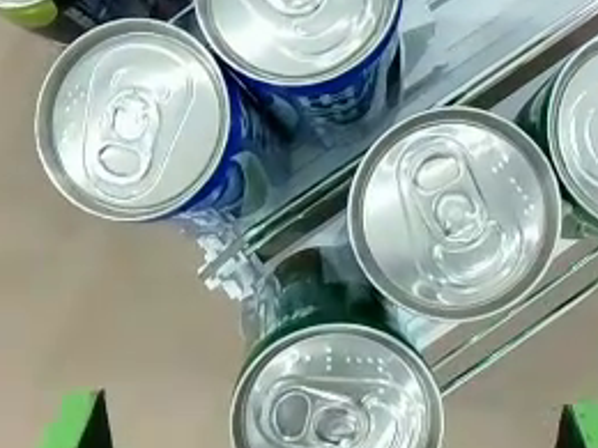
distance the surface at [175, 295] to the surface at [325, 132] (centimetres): 10.3
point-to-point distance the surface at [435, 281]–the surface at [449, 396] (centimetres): 15.0
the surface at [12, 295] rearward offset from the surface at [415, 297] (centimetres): 15.7
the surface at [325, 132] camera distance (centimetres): 29.0
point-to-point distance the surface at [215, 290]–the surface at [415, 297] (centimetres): 15.9
